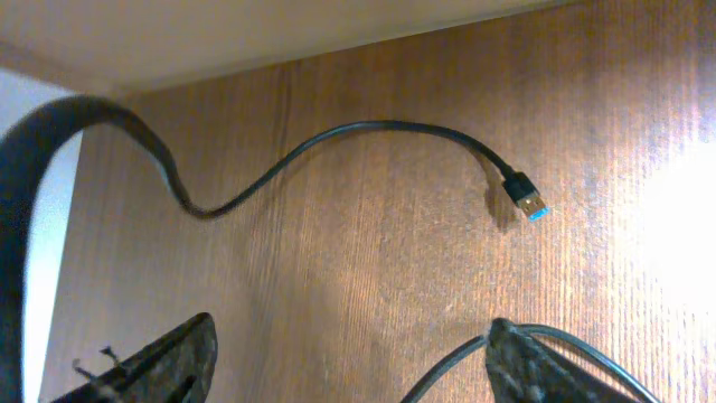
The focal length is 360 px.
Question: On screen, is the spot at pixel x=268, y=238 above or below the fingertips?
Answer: above

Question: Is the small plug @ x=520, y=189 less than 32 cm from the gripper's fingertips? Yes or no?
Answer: yes

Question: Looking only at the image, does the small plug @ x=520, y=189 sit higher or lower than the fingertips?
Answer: higher

